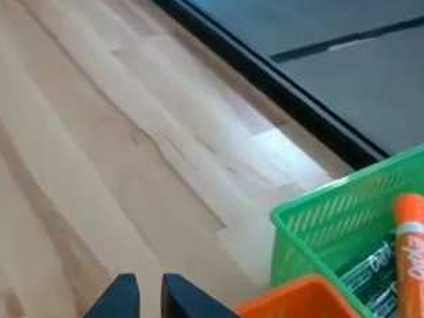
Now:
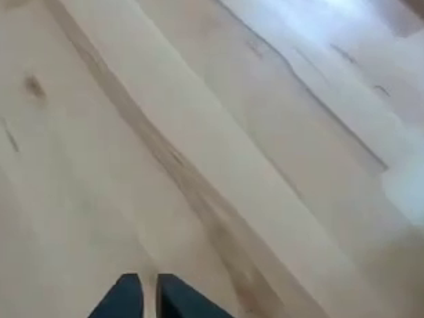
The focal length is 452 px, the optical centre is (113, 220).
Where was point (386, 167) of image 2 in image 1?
[224, 227]
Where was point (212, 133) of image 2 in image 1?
[85, 194]
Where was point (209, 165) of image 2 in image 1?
[77, 217]
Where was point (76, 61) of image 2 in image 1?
out of view
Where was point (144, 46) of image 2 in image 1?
[45, 130]
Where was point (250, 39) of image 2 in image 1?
[132, 130]
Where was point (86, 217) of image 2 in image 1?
out of view
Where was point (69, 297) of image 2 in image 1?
out of view
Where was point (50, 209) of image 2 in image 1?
out of view
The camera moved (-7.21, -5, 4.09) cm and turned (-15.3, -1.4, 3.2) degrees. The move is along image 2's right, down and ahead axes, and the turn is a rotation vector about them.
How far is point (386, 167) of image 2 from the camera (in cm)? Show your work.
In image 1: (224, 227)
Lens distortion: small
Without the rotation = (224, 227) rotated by (15.3, 1.4, -3.2) degrees = (237, 97)
Shift in x = 237 − 386 = -149 px
Pixels from centre = 237 − 113 = 124 px
Depth = (focal length × move right − pixels from centre × move ahead) ÷ shift = (452 × (-7.21) − 124 × 4.09) ÷ (-149) = (-3258.92 − 507.16) ÷ (-149) = -3766.08 ÷ (-149) = 25.3 cm
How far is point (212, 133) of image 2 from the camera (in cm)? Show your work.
In image 1: (85, 194)
Lens distortion: small
Without the rotation = (85, 194) rotated by (15.3, 1.4, -3.2) degrees = (90, 70)
Shift in x = 90 − 212 = -122 px
Pixels from centre = 90 − 113 = -23 px
Depth = (focal length × move right − pixels from centre × move ahead) ÷ shift = (452 × (-7.21) − (-23) × 4.09) ÷ (-122) = (-3258.92 − (-94.07)) ÷ (-122) = -3164.85 ÷ (-122) = 25.9 cm
